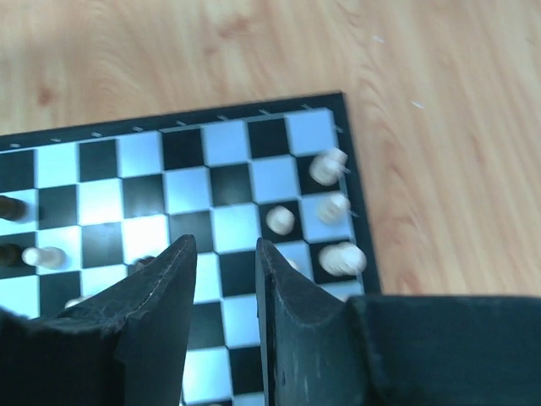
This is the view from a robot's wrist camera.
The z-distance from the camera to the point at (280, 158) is 27 centimetres.
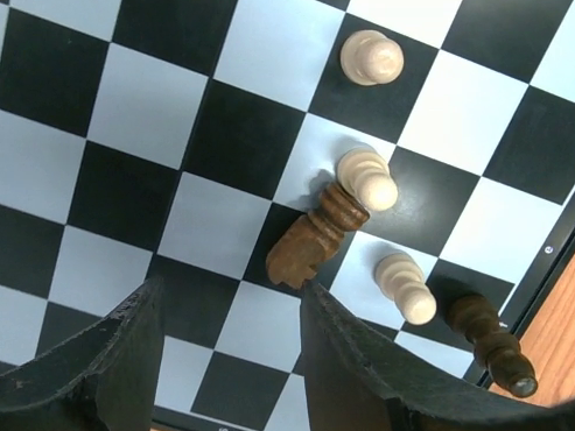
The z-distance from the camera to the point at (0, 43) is 15 centimetres.
